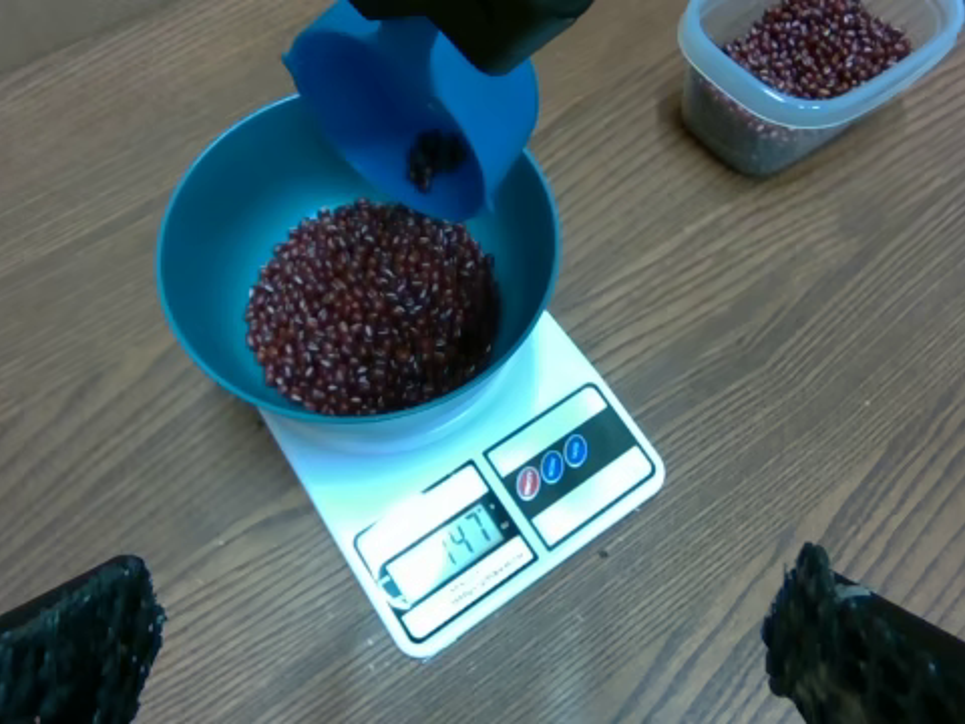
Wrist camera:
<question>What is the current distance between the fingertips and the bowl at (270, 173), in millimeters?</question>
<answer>274 millimeters</answer>
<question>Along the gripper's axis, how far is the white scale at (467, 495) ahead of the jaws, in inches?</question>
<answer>7.1 inches</answer>
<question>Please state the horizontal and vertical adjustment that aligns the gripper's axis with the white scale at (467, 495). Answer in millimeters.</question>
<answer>4 millimeters to the left, 120 millimeters down</answer>
